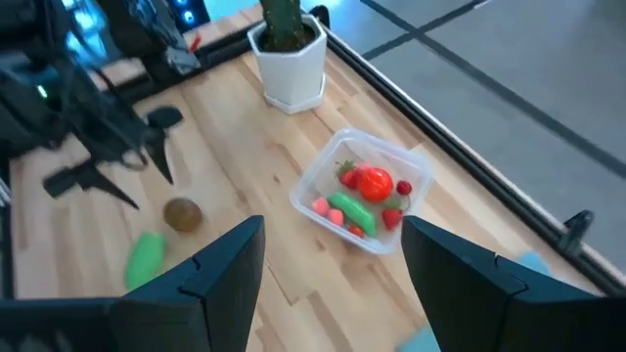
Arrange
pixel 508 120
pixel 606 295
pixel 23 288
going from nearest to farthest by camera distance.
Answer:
1. pixel 606 295
2. pixel 23 288
3. pixel 508 120

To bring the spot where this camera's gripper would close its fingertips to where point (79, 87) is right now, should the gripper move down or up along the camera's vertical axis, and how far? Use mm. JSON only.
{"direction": "up", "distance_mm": 113}

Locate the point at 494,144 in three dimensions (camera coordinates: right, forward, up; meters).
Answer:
(0.917, 1.593, 0.153)

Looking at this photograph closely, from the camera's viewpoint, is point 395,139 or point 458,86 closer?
point 395,139

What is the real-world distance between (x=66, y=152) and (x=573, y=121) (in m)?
2.10

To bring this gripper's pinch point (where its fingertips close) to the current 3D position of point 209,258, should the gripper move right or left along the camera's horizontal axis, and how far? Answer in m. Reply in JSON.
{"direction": "left", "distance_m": 0.034}

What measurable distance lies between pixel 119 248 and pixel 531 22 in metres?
2.60

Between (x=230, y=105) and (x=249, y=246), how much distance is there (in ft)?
2.11

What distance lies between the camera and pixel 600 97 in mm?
1684

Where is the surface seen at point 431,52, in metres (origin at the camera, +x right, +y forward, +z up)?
(0.761, 2.015, 0.777)

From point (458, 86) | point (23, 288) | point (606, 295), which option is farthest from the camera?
point (458, 86)

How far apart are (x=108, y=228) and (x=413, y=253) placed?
23.44 inches

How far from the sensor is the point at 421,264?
93 mm

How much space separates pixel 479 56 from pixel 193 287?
2.30m

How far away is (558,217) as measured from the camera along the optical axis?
134.7cm

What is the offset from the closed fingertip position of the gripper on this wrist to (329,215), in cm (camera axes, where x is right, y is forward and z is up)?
(1.6, 38.0, -4.4)

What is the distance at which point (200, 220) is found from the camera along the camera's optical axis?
53.2 centimetres

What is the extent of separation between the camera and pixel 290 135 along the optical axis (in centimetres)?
62.0

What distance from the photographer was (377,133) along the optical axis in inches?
23.69

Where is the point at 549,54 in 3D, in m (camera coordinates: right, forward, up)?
(1.432, 1.903, 0.727)

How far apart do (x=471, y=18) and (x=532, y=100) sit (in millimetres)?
807

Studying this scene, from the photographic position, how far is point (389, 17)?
2.27 metres

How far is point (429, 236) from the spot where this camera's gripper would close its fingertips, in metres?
0.03

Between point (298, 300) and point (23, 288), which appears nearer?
point (298, 300)

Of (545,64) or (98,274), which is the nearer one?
(98,274)

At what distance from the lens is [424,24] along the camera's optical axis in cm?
217.4

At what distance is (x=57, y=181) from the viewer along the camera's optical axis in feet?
1.18
